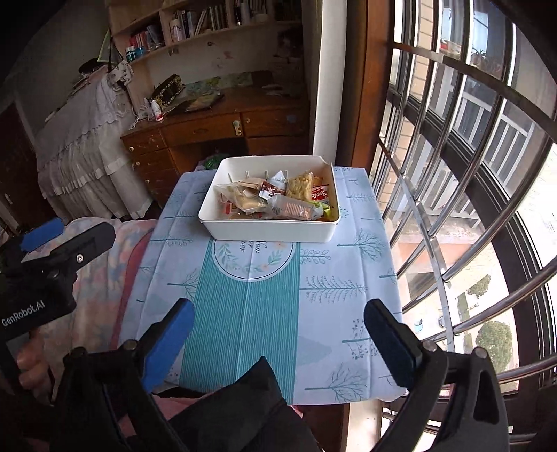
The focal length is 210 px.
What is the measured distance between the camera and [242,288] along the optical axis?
0.447m

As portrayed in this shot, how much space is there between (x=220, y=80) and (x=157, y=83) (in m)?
0.531

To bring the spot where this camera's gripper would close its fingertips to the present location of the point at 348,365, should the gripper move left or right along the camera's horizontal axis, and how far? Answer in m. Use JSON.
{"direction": "right", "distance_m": 0.130}

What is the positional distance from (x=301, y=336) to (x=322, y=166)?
1.484ft

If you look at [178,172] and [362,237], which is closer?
[362,237]

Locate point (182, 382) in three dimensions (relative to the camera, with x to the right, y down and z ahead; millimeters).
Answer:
(-196, 291, 326)

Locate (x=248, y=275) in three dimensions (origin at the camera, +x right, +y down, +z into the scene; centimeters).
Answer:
(-6.7, 8.0, 46.4)

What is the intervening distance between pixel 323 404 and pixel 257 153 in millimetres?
1157

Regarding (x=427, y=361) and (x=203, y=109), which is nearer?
(x=427, y=361)

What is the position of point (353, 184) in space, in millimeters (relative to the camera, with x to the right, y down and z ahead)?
(229, -171, 613)

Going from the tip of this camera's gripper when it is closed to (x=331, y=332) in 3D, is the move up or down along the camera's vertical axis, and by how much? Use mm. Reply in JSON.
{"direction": "down", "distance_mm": 146}

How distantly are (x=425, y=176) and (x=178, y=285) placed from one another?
2.141 feet

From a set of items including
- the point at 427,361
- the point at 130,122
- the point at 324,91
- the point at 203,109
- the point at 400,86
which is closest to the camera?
the point at 427,361

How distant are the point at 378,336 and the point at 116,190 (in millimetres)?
1796

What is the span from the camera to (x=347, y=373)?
12.97 inches

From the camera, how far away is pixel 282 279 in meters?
0.454

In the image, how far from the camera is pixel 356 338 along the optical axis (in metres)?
0.368

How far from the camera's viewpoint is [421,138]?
43.7 centimetres

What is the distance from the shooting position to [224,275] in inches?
18.43

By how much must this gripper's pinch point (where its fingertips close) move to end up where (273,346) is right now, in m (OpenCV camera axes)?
(-0.013, 0.169, 0.243)

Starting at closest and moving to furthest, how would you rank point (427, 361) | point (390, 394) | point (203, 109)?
point (427, 361)
point (390, 394)
point (203, 109)

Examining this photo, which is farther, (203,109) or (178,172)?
(178,172)

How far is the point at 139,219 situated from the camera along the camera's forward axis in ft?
4.803

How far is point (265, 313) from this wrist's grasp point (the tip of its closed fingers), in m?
0.307

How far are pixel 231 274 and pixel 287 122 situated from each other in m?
0.839

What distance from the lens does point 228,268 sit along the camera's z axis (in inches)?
18.81

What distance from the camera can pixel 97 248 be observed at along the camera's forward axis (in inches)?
3.71
